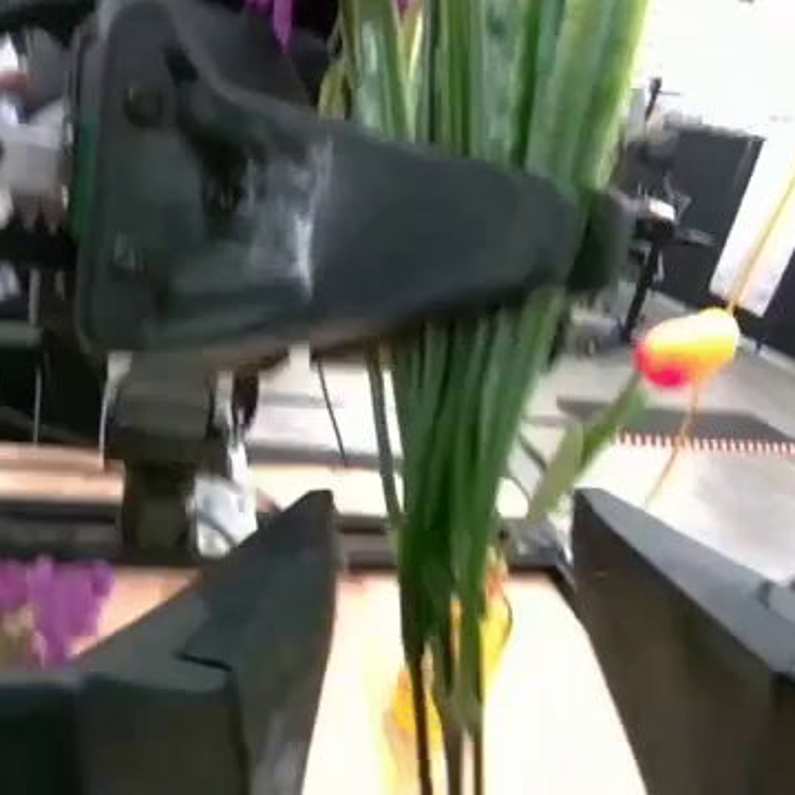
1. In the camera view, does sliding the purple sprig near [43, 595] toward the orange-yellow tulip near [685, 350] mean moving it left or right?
Right.
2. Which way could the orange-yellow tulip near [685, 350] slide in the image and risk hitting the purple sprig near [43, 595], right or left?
Left.
